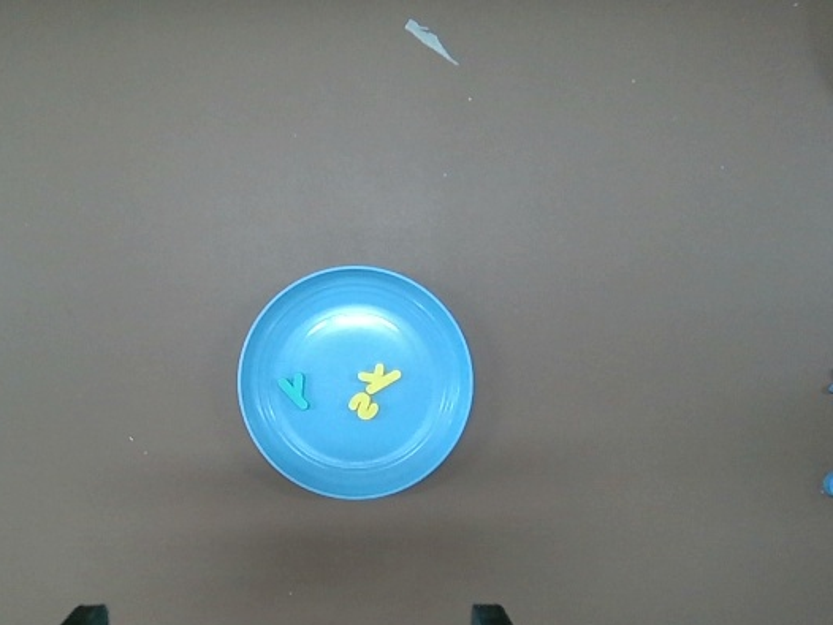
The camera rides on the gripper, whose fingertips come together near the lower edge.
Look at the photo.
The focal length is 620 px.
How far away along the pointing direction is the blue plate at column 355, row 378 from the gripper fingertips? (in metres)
0.374 metres.
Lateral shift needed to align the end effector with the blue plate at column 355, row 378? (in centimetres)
3.1 centimetres right.
